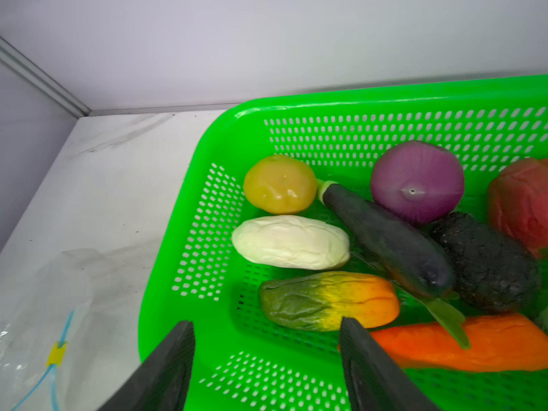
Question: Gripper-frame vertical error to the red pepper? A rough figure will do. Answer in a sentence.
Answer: Shift 0.02 meters up to line up.

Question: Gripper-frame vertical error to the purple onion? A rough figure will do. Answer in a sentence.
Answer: Shift 0.01 meters up to line up.

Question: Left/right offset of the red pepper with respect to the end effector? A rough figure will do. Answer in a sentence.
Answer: It comes to 0.22 meters to the right.

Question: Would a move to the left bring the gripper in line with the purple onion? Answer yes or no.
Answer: no

